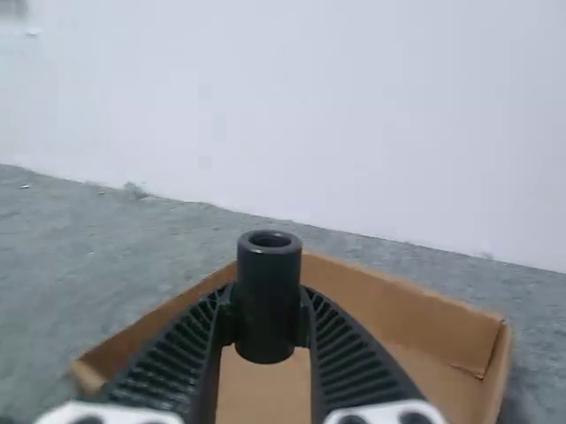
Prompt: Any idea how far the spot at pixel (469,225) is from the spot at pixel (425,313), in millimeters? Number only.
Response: 179

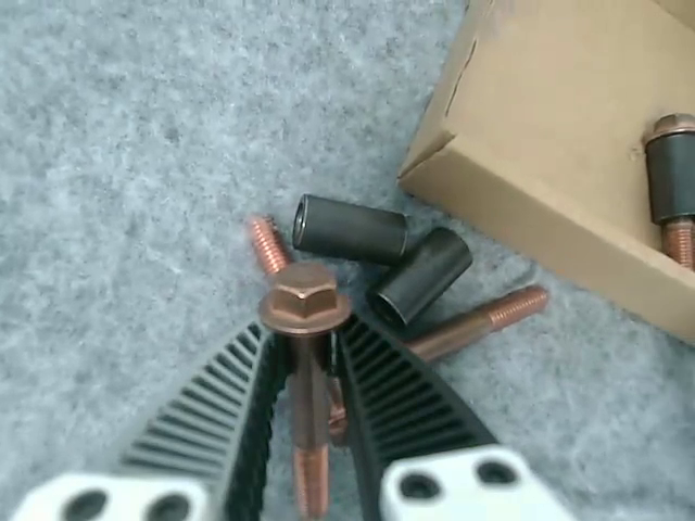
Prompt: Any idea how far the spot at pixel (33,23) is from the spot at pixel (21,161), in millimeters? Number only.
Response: 48

